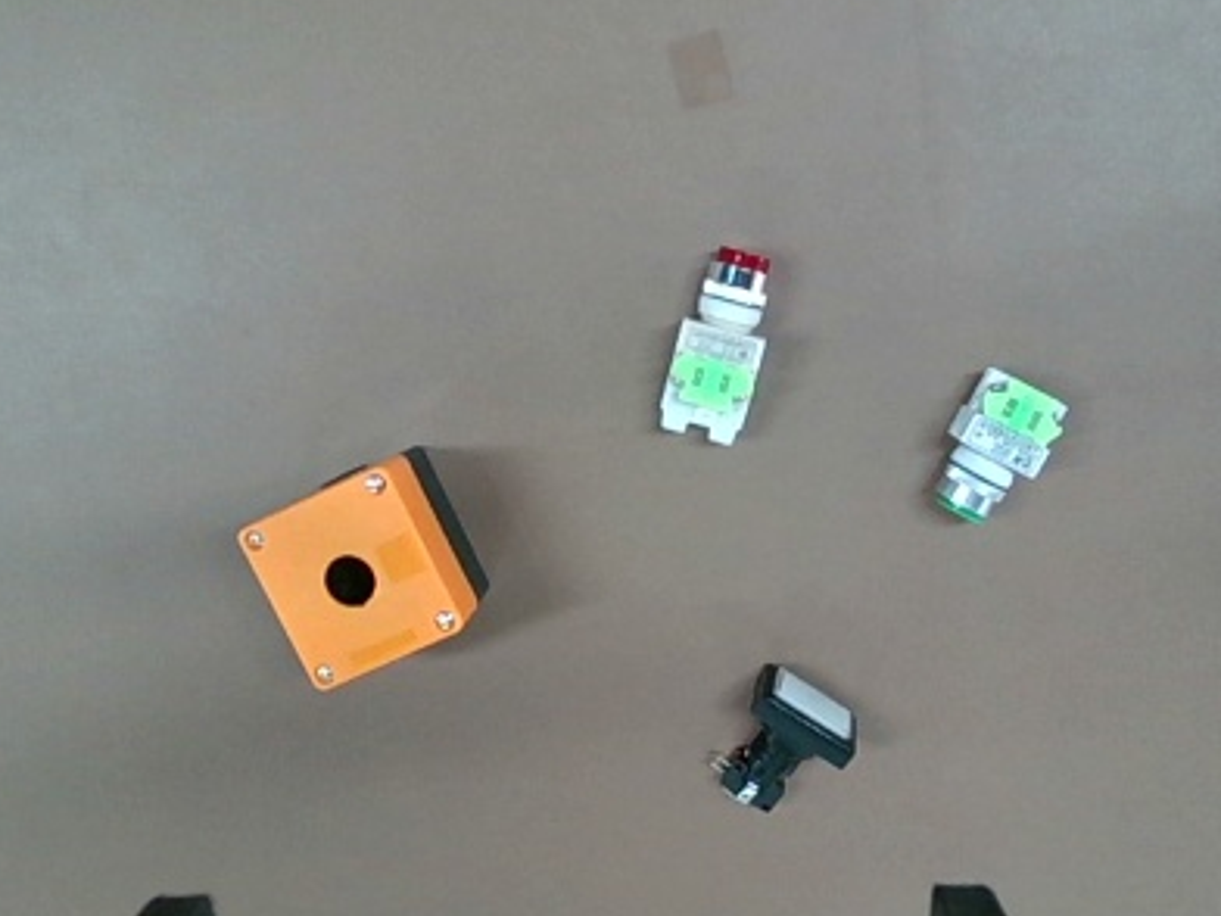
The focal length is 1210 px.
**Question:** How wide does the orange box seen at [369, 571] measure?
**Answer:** 8.7 centimetres.

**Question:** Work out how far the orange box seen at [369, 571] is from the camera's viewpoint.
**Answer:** 51.9 centimetres.

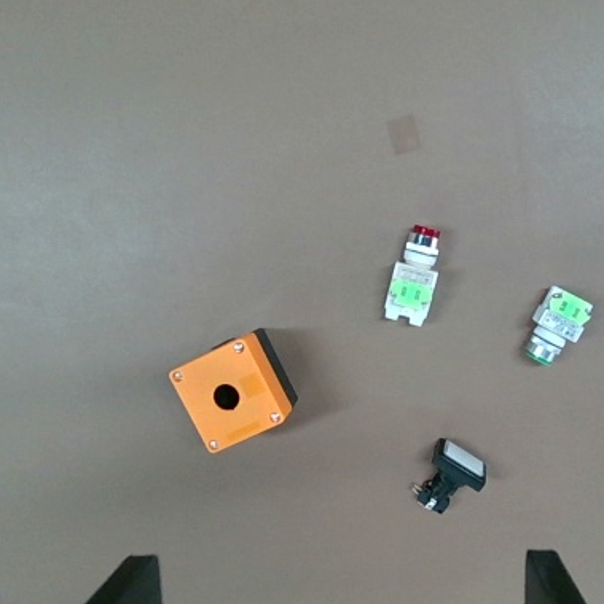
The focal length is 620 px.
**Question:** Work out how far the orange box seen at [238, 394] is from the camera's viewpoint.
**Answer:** 52.2 centimetres.

